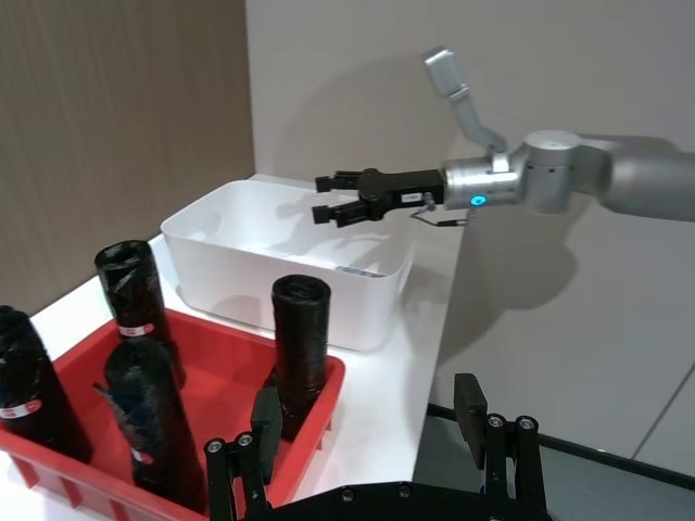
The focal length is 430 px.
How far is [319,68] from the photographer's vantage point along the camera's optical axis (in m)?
0.859

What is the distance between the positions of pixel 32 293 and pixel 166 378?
1.281 feet

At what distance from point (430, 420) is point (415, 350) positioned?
0.798 metres

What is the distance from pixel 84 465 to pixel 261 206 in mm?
436

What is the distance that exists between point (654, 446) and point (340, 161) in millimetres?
1075

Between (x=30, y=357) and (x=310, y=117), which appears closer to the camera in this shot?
(x=30, y=357)

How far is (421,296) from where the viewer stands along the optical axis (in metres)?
0.636

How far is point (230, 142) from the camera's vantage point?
886 millimetres

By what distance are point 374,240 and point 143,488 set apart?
44.4 centimetres

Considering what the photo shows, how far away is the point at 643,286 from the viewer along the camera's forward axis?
0.906 meters

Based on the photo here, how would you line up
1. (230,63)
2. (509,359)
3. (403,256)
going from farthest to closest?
(509,359) → (230,63) → (403,256)

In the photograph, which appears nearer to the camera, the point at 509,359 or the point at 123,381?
the point at 123,381

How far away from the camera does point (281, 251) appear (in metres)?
0.689

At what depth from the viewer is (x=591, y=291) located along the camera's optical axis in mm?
942

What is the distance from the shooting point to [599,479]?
1.145 meters

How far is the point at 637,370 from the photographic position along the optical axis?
3.283 feet

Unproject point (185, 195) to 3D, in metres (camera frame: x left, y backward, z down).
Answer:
(0.301, -0.782, -0.110)

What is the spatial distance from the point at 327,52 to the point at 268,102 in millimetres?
168

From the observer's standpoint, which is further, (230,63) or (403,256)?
(230,63)

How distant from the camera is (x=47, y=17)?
1.582ft

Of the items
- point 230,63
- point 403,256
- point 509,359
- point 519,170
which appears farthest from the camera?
point 509,359

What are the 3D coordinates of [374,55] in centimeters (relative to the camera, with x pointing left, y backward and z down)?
(-4.8, -82.1, -38.6)

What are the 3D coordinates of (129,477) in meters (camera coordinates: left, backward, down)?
(0.186, -0.359, 0.188)
